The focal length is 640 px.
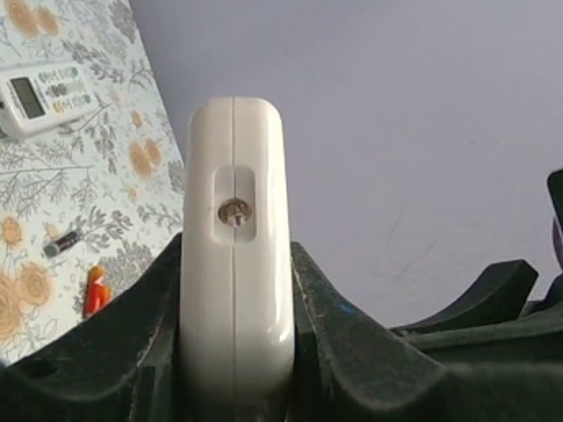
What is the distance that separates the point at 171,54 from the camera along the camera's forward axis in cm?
80.6

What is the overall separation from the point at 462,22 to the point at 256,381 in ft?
2.30

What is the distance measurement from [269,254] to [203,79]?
2.390ft

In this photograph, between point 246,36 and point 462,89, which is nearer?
point 462,89

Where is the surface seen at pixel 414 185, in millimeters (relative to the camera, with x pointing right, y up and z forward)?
(150, 29, 734)

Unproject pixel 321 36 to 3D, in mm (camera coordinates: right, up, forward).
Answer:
(47, 207, 758)

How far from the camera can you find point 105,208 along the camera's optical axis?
21.39 inches

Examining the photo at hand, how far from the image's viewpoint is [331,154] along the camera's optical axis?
2.483 feet

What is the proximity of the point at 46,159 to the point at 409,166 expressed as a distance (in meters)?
0.41

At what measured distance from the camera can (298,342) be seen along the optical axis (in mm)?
91

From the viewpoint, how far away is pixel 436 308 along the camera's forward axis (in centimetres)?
73.1

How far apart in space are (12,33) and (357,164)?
1.327ft

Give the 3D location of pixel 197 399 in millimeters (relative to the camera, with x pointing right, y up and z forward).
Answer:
(-12, -27, 94)

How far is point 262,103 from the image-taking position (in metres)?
0.11

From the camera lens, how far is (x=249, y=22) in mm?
780

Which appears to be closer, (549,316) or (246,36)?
(549,316)

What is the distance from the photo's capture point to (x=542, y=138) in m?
0.70

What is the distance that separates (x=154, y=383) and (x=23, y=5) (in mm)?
540

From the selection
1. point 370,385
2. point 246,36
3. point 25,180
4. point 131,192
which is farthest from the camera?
point 246,36

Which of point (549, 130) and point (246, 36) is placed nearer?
point (549, 130)

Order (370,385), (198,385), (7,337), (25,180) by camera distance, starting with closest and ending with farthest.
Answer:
(370,385), (198,385), (7,337), (25,180)

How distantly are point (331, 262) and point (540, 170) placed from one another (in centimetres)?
25.0

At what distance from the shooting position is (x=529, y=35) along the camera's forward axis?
700 millimetres
